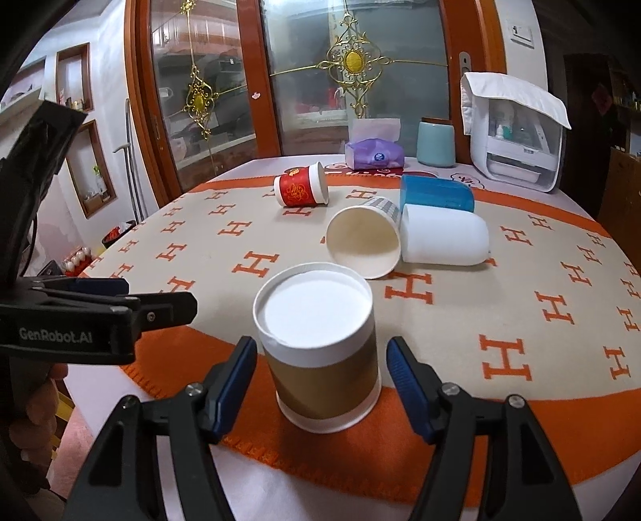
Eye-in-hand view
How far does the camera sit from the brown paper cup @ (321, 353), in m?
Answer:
0.091
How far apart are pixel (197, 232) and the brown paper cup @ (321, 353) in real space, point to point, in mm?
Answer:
372
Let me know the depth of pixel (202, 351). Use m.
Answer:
0.187
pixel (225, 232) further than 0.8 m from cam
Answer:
No
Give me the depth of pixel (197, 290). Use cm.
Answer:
25.3
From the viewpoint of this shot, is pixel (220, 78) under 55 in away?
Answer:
Yes
